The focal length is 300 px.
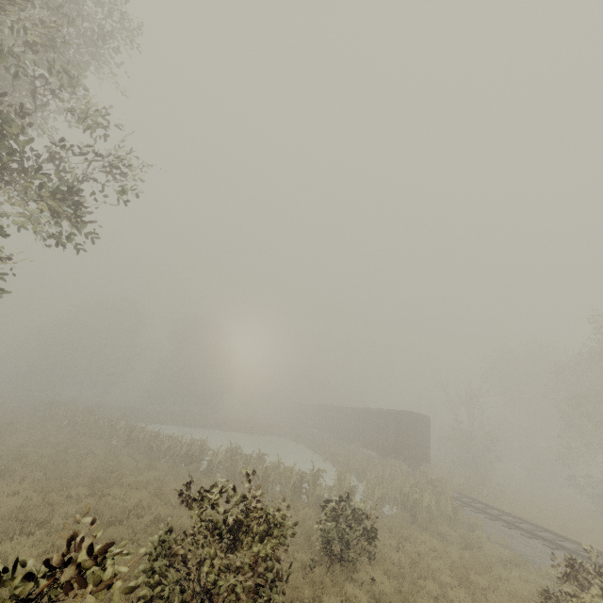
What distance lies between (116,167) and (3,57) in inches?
85.4

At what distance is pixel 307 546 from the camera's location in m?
9.99

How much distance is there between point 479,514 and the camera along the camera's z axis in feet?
52.5

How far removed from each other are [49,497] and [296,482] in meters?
10.0

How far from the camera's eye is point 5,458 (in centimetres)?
1404

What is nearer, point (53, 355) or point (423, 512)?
point (423, 512)

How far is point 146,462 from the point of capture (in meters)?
16.7

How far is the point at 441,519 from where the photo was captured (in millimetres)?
14203

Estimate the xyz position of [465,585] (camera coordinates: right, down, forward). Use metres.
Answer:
(4.86, 8.39, 8.91)

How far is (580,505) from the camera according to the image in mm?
25516

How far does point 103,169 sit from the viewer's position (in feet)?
21.4

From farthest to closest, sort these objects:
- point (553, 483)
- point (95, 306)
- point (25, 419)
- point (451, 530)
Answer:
point (95, 306), point (553, 483), point (25, 419), point (451, 530)

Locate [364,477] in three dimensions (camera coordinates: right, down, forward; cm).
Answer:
(470, 1317, 2259)

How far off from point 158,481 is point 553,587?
626 inches

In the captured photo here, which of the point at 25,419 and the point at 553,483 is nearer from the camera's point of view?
the point at 25,419

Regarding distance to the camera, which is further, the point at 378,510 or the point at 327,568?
the point at 378,510

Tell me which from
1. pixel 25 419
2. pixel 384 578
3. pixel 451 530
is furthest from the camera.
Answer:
pixel 25 419

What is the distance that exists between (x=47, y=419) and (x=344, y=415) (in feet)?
96.5
